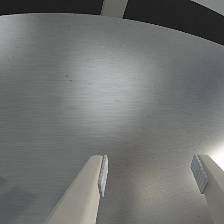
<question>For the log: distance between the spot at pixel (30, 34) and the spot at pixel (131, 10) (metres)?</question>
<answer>2.489 m.</answer>
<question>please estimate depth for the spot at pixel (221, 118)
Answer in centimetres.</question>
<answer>17.9 cm.</answer>
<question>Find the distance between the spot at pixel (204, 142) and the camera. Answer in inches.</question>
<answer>6.1 in.</answer>
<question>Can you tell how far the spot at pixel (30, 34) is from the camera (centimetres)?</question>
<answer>18.7 cm.</answer>
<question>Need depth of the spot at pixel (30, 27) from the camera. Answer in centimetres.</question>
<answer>19.5 cm.</answer>
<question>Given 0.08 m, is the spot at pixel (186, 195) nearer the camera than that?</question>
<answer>No.</answer>
